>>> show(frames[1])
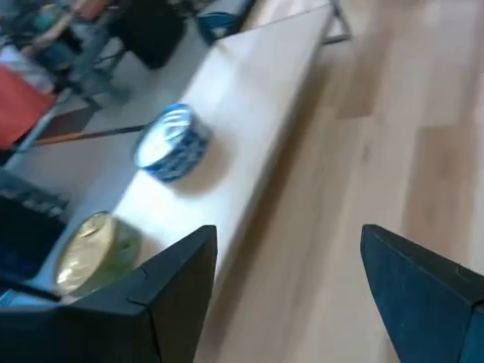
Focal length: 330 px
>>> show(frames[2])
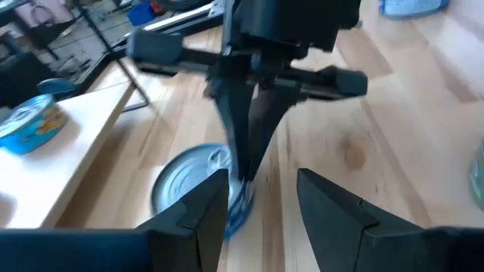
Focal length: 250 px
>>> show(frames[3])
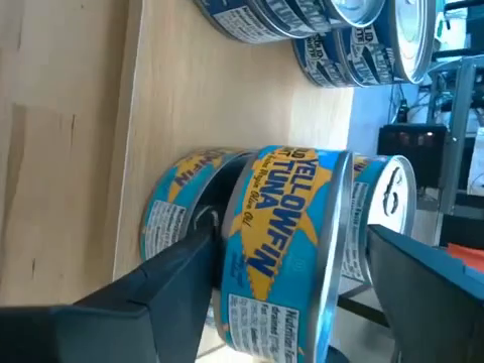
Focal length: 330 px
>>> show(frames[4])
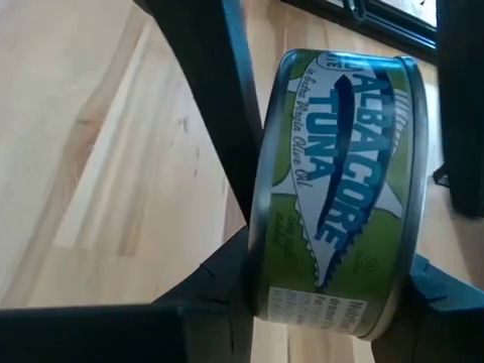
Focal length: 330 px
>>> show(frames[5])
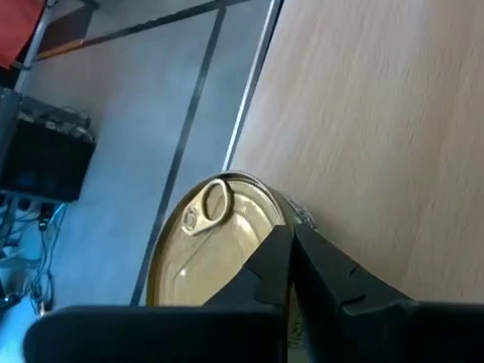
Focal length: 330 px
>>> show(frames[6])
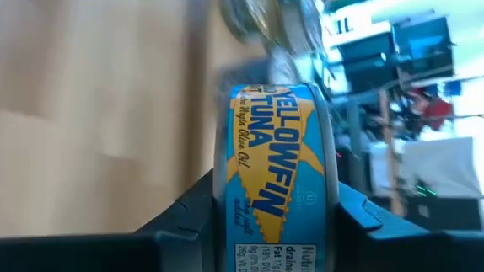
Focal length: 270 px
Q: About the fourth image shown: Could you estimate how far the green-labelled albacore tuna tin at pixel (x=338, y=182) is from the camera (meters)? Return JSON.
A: {"value_m": 0.063}
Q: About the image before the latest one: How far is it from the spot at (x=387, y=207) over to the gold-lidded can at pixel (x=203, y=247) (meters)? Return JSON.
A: {"value_m": 0.081}
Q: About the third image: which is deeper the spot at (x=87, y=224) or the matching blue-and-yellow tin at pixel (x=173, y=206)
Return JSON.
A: {"value": "spot at (x=87, y=224)"}
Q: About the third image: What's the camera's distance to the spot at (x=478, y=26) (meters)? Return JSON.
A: {"value_m": 2.762}
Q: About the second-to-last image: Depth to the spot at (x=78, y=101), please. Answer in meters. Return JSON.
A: {"value_m": 2.993}
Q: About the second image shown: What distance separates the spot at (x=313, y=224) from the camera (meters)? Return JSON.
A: {"value_m": 0.088}
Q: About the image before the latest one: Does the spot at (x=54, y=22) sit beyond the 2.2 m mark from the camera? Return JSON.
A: {"value": true}
